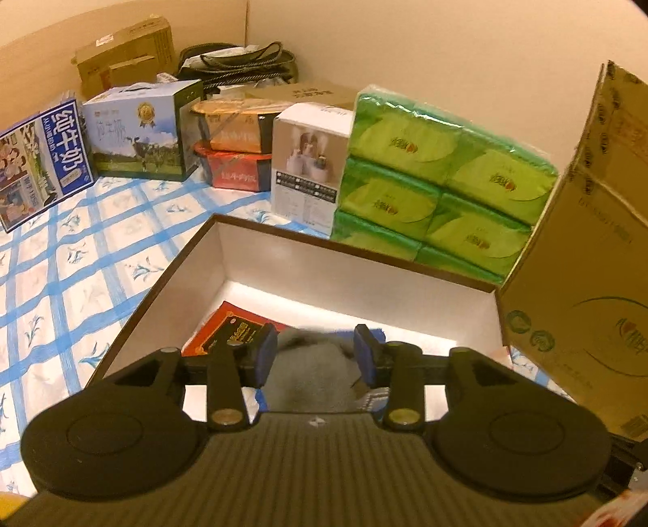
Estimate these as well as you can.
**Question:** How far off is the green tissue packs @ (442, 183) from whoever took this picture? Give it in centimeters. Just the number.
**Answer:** 33.7

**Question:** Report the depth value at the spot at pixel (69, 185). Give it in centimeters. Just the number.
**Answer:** 52.1

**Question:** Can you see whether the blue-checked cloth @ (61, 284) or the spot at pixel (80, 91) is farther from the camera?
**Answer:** spot at pixel (80, 91)

